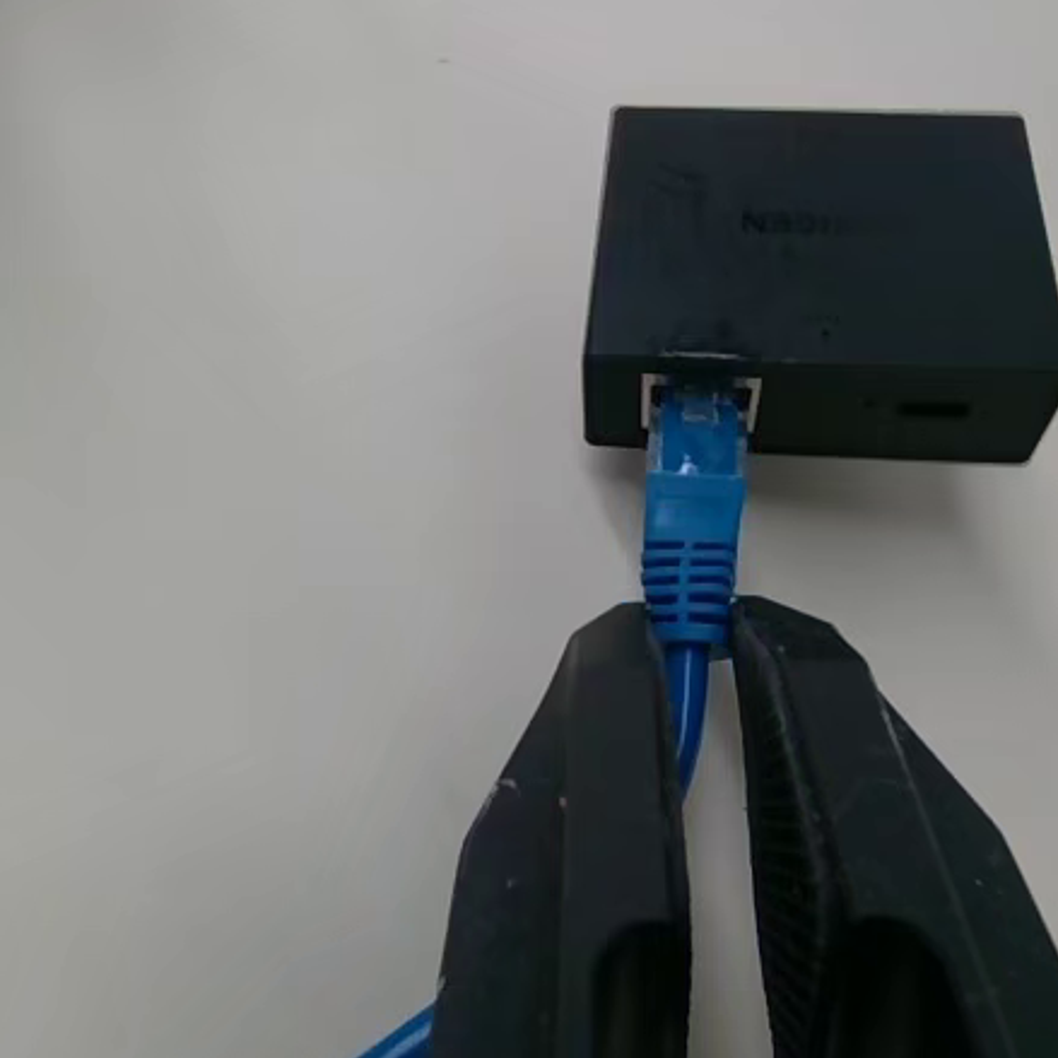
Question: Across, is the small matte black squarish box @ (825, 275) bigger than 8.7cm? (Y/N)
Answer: N.

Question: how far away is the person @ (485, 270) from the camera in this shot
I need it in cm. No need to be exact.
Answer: The camera can't see the person from here.

